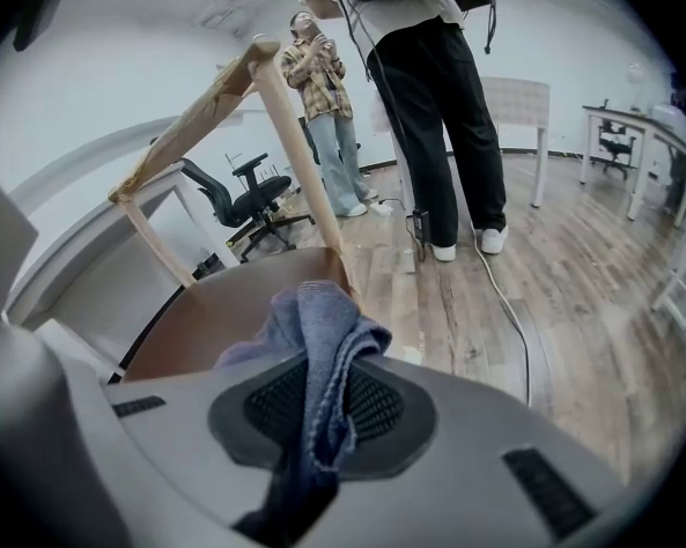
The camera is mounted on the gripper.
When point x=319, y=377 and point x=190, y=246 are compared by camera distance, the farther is point x=190, y=246.
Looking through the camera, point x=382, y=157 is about 97 inches away.
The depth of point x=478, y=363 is 16 inches.
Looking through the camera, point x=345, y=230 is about 46 inches away.
